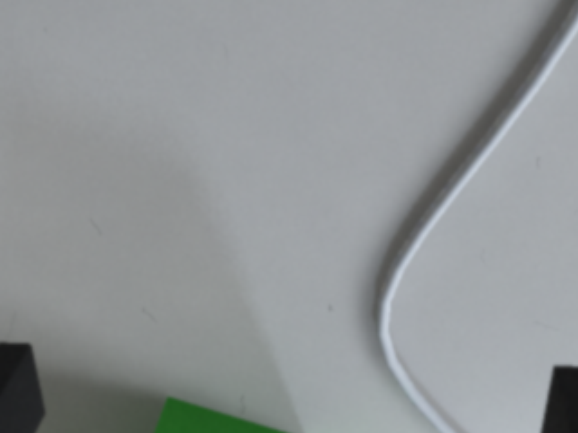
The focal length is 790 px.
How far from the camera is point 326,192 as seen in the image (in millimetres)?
203

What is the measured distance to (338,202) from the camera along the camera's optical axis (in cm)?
20.4

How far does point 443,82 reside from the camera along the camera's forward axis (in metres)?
0.183

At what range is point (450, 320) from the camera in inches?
8.65

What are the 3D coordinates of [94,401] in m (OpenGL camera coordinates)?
(-0.060, -0.058, -0.254)

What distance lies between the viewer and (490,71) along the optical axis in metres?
0.180

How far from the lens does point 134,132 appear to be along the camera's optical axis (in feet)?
0.661

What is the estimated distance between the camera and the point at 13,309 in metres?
0.238

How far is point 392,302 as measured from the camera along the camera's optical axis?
21.9 centimetres

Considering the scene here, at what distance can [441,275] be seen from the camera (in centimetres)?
21.2
